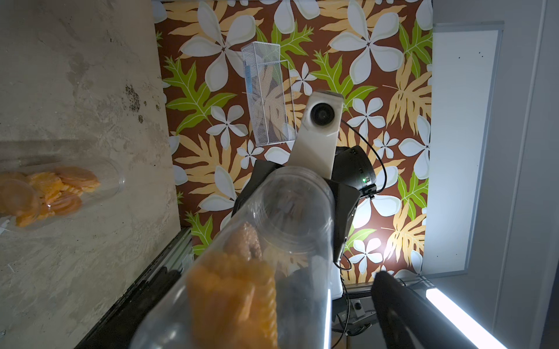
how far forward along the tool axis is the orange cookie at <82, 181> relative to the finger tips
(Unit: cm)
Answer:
roughly 16.8 cm
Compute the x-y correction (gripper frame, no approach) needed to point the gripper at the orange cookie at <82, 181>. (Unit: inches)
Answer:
10.4 in left, then 1.6 in down
